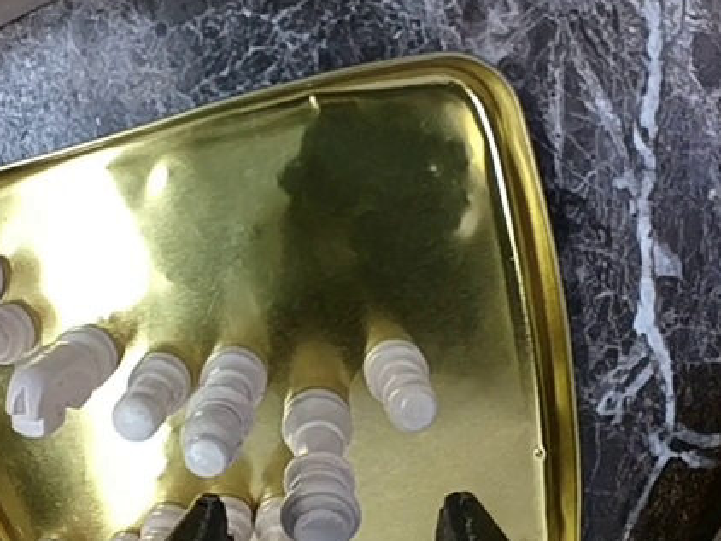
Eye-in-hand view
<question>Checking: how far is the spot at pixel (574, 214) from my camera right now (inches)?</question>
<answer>Maybe 5.7 inches.</answer>
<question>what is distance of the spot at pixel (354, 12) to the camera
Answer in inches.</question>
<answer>Roughly 5.2 inches from the viewpoint.</answer>
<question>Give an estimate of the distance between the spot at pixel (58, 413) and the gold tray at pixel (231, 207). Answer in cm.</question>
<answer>roughly 6.2 centimetres</answer>
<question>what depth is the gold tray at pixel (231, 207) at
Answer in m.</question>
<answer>Depth: 0.135 metres.</answer>
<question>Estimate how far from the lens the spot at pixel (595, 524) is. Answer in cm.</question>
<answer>Approximately 16.3 centimetres.</answer>
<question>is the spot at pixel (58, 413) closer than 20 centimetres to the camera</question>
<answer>yes</answer>
